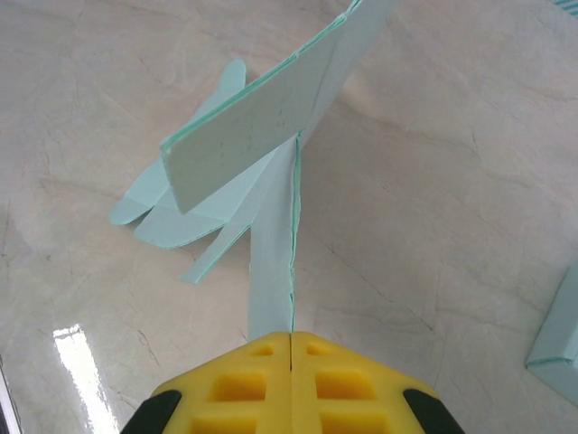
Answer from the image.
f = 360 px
In the depth comparison of the surface at [477, 390] and the surface at [508, 105], the closer one is the surface at [477, 390].
In the depth comparison of the surface at [80, 147] and the surface at [539, 76], the closer one is the surface at [80, 147].
In the depth comparison of the surface at [149, 106] and the surface at [209, 321], the closer one is the surface at [209, 321].
